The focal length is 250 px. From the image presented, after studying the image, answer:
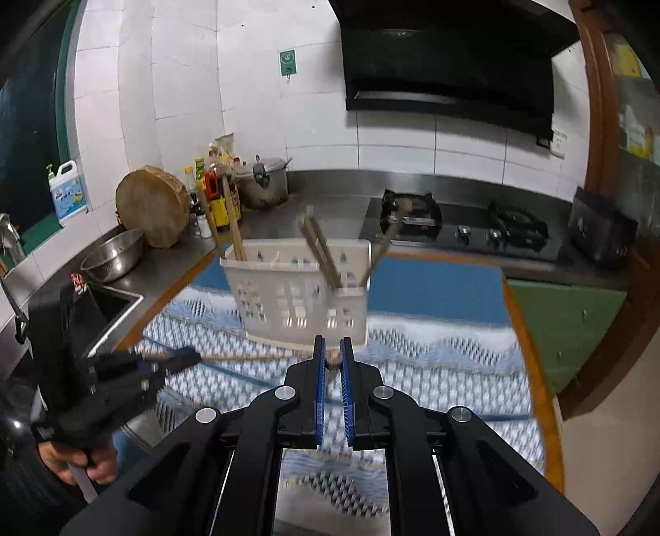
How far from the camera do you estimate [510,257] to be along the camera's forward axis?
601 mm

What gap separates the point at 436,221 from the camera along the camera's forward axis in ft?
2.50

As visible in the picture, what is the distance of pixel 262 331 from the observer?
37.4cm

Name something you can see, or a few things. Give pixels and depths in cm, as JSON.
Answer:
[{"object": "gas hob", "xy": [466, 231], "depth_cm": 66.9}, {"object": "steel bowl", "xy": [113, 260], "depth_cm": 58.8}]

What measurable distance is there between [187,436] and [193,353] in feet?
0.57

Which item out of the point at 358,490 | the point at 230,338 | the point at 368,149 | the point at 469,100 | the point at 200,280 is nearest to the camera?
the point at 358,490

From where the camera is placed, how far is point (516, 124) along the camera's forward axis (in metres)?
0.66

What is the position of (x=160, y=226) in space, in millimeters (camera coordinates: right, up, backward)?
(-580, 185, -722)

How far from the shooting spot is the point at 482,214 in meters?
0.87

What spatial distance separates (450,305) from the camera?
41.2 cm

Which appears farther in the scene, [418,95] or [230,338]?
[418,95]

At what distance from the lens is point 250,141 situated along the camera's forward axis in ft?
3.43

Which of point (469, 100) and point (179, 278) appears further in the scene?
point (469, 100)

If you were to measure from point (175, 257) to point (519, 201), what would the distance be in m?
1.38

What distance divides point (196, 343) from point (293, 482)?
276 mm

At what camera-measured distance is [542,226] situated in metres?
0.66

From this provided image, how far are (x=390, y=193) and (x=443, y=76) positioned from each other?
0.54m

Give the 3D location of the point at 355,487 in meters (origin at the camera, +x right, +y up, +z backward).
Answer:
(0.028, -0.217, -0.199)
